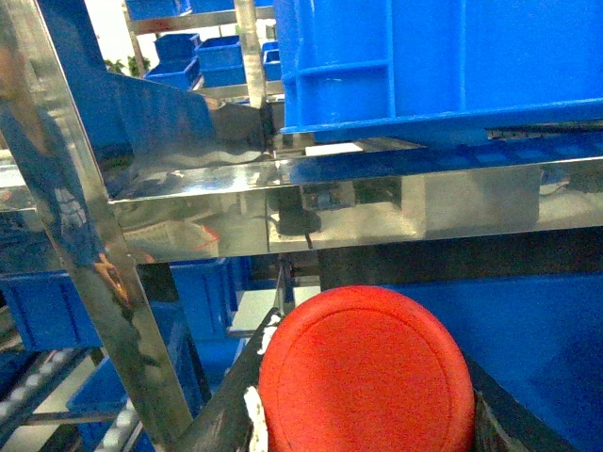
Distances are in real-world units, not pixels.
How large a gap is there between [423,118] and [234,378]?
127mm

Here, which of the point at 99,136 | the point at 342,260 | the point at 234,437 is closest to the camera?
the point at 234,437

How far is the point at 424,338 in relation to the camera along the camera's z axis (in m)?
0.076

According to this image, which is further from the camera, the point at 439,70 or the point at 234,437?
the point at 439,70

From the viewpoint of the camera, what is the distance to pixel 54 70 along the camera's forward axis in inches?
6.24

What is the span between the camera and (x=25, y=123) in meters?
0.167

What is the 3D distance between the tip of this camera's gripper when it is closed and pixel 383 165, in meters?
0.106

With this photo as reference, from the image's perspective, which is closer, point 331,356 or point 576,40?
point 331,356

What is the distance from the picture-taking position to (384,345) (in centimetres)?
6.9

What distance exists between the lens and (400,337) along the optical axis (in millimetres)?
79

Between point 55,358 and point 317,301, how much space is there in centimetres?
87.6

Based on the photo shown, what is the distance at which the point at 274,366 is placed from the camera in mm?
66

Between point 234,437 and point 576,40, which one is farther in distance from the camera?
point 576,40

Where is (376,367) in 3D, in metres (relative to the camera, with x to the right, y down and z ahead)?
(0.012, 0.024, 0.069)

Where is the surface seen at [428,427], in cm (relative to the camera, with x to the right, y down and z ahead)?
(2.1, 3.4, 6.8)

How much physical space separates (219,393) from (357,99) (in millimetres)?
127

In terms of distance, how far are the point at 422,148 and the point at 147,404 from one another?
0.772ft

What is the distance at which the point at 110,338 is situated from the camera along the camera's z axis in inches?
8.86

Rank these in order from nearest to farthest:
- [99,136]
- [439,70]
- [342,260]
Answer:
[439,70]
[99,136]
[342,260]

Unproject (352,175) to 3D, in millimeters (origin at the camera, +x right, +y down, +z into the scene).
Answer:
(20, -29, 175)

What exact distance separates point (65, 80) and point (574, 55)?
0.714 ft

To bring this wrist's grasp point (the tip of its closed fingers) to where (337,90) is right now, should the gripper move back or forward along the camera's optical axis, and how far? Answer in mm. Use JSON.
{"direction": "forward", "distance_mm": 54}

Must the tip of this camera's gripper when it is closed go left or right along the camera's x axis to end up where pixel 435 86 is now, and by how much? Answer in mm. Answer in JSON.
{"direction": "right", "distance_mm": 42}

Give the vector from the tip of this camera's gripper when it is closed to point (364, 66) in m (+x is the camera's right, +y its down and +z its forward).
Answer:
(0.012, -0.089, 0.047)

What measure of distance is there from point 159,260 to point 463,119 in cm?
15.8

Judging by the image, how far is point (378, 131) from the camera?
0.165 m

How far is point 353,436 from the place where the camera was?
6.6cm
